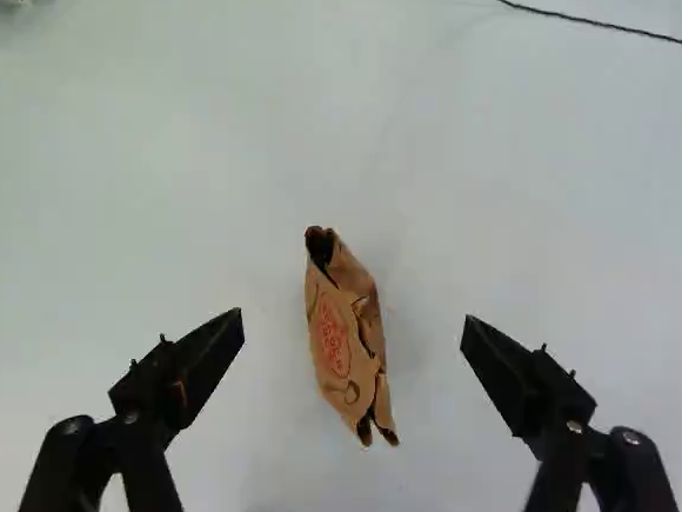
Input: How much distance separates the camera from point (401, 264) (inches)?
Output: 32.4 in.
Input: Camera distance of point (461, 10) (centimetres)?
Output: 97.5 cm.
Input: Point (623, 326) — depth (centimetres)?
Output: 76.4 cm.
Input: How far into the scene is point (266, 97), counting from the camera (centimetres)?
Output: 94.6 cm.
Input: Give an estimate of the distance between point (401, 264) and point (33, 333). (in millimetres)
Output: 1104 mm.
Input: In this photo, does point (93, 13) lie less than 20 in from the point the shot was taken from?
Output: No.
